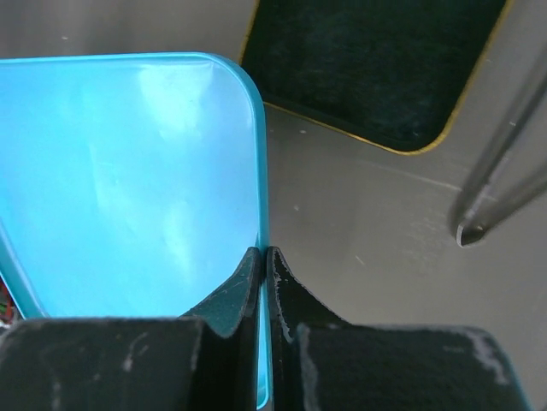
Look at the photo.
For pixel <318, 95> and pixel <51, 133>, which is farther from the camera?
Pixel <318, 95>

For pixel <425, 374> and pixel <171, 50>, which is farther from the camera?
Pixel <171, 50>

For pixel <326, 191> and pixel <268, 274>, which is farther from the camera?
Pixel <326, 191>

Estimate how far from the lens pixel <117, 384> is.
3.0 centimetres

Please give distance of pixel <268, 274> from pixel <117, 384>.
8.2 centimetres

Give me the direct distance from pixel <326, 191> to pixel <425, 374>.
28.6 centimetres

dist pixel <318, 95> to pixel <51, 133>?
20.5 centimetres

